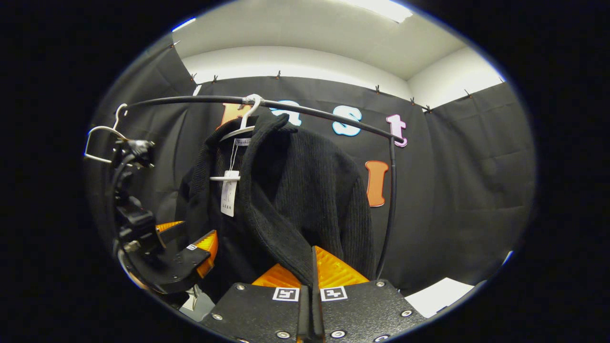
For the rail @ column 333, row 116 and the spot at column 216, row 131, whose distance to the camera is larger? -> The rail @ column 333, row 116
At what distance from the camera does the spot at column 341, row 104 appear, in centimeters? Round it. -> ~94 cm
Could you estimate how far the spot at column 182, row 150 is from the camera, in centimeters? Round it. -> ~74 cm
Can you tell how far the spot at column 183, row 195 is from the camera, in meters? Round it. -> ~0.27 m
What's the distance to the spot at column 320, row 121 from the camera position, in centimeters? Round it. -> ~91 cm
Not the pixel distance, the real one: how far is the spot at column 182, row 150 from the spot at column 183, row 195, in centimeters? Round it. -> ~73 cm
